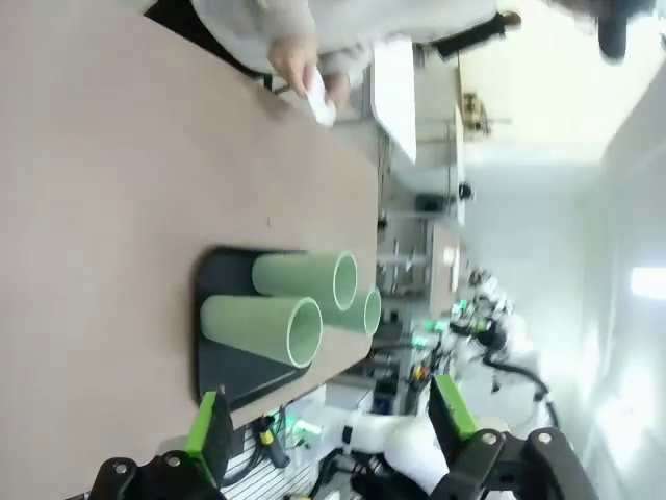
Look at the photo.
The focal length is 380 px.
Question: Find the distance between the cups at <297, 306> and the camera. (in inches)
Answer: 17.6in

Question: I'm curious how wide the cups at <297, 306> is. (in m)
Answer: 0.076m

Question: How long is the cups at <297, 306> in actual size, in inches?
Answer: 6.7in

